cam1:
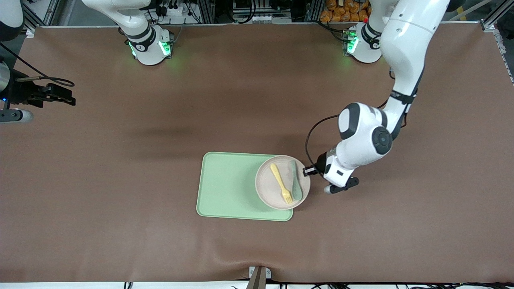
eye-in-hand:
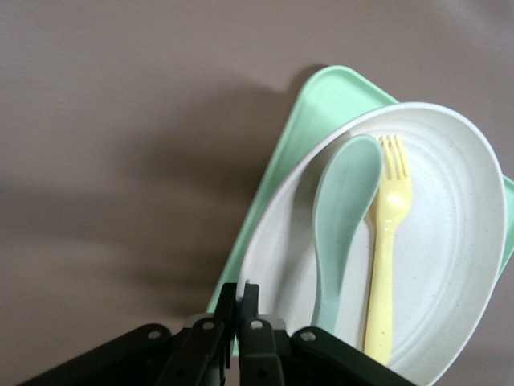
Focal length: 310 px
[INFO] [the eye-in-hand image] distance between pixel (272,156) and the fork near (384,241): 10.6 centimeters
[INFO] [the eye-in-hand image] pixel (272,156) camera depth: 24.8 centimeters
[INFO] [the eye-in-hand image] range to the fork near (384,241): 18.7 centimeters
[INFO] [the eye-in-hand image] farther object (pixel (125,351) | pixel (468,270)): pixel (468,270)
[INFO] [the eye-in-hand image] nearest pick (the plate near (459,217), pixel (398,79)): the plate near (459,217)
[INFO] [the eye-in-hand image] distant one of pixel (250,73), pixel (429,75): pixel (429,75)
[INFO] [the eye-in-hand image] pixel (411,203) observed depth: 18.3 centimeters
